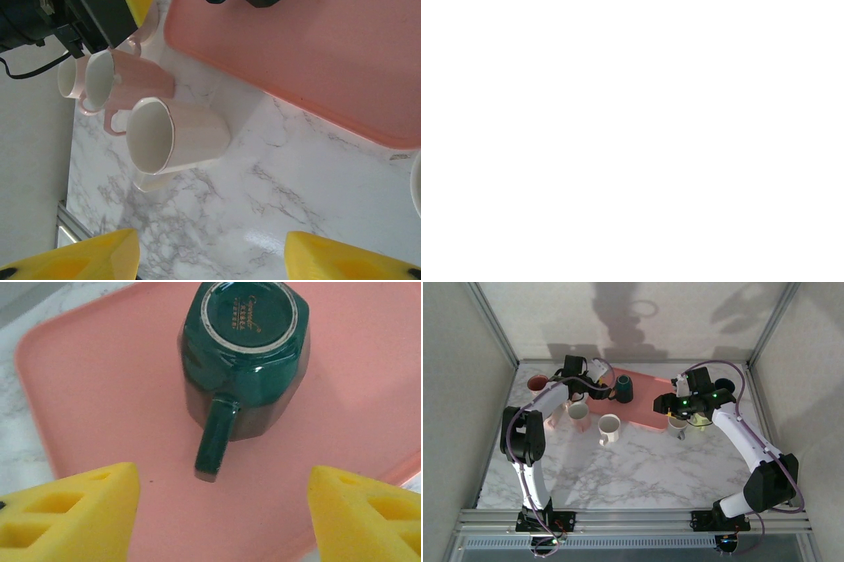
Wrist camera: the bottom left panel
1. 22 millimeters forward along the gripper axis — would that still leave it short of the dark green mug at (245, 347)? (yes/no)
yes
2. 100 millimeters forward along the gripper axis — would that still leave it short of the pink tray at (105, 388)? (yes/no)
yes
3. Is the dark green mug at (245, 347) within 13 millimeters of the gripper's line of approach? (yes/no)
no
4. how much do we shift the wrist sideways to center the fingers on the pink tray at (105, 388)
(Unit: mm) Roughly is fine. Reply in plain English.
From here, 103 millimeters left.
